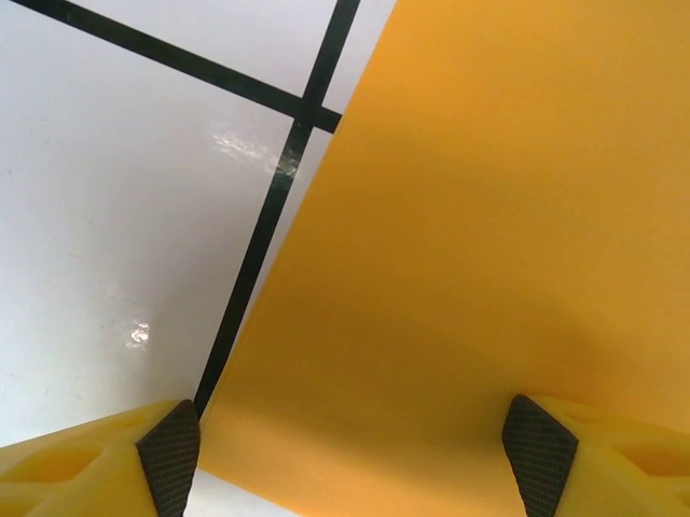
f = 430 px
The TCP reaches the thin orange-yellow paper sheet @ (485, 248) after a tool-frame translation of 1.0 in right, 1.5 in up and 0.4 in forward.
